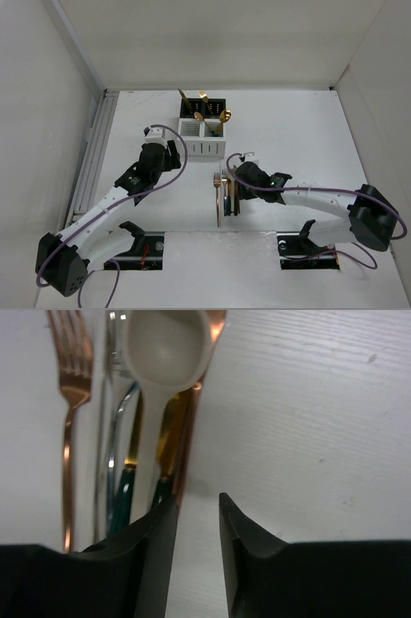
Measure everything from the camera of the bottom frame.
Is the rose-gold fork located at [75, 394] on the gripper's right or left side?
Left!
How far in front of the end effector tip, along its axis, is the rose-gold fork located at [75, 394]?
6.5 centimeters along the approach axis.
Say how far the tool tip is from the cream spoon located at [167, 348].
8.6 centimeters in a straight line.
